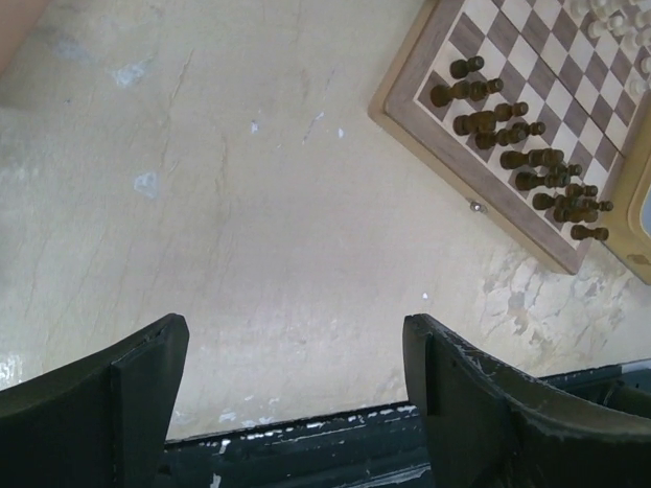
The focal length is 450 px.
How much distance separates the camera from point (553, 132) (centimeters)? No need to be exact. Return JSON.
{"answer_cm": 43}
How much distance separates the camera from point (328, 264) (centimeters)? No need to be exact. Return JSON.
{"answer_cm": 36}
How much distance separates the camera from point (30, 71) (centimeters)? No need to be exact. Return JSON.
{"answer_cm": 26}
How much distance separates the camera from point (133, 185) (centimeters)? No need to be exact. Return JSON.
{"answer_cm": 29}
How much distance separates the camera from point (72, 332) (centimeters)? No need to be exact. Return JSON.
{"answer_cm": 28}
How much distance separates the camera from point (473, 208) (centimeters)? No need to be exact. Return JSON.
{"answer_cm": 42}
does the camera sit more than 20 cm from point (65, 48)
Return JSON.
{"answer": true}
